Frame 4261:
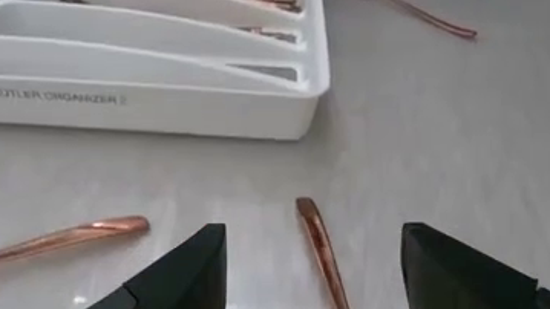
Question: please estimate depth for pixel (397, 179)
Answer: 33.4cm

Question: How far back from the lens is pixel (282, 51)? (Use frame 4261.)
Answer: 42.1cm

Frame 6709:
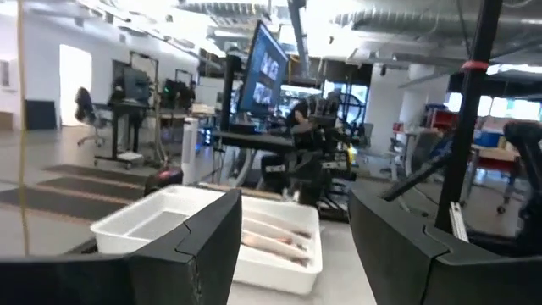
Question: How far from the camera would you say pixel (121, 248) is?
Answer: 44.6cm

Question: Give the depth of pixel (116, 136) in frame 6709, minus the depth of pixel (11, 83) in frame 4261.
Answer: 379.7cm

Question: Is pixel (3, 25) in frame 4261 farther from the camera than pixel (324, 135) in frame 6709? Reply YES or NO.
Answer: NO

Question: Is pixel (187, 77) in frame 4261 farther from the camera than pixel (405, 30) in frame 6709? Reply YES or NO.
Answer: NO

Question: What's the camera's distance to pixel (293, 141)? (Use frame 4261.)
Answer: 35.8cm

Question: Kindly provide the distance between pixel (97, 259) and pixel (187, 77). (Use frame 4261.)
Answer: 15.6cm

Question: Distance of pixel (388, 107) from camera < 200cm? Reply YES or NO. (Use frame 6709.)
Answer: NO

